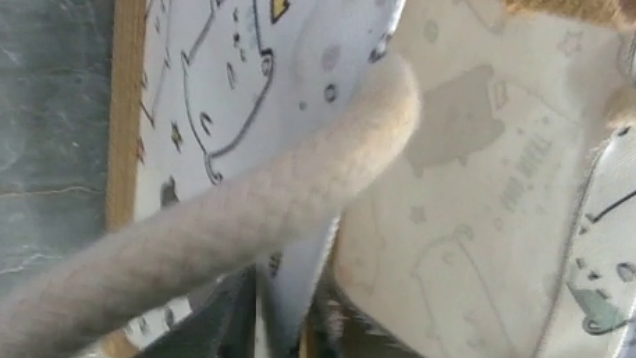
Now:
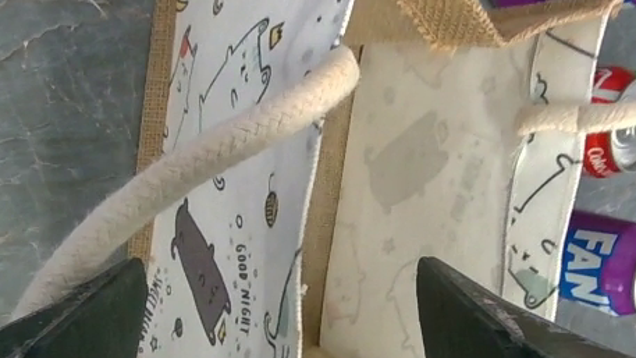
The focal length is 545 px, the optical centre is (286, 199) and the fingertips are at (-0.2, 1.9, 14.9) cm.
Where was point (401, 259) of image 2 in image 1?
[432, 234]
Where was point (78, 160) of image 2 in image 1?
[20, 42]
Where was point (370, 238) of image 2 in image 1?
[396, 202]
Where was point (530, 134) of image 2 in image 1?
[625, 127]
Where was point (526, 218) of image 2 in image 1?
[602, 231]
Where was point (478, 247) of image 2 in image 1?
[531, 246]
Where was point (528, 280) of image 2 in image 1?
[592, 304]
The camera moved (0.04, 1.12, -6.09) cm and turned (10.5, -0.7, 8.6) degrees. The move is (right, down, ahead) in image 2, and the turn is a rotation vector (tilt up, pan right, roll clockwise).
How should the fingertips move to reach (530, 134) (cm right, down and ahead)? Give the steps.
Same point in image 1: (625, 127)
Lens distortion: small
Without the rotation = (625, 127) rotated by (-10.5, 0.7, -8.6) degrees = (622, 177)
Shift in x = 622 − 530 = 92 px
Pixels from centre = 622 − 286 = 336 px
Depth = (focal length × move right − pixels from centre × move ahead) / shift = (545 × 0.04 − 336 × (-6.09)) / 92 = (21.8 − (-2046.24)) / 92 = 2068.04 / 92 = 22.5 cm
Right of the camera = (x − centre x) × depth / focal length = (530 − 286) × 22.5 / 545 = 10.1 cm
Down from the camera = (y − centre y) × depth / focal length = (134 − 199) × 22.5 / 545 = -2.7 cm
Offset = (right, down, depth) − fingertips = (10.1, -2.7, 22.5) − (-0.2, 1.9, 14.9) = (10.3, -4.6, 7.6) cm
Between the fingers? no
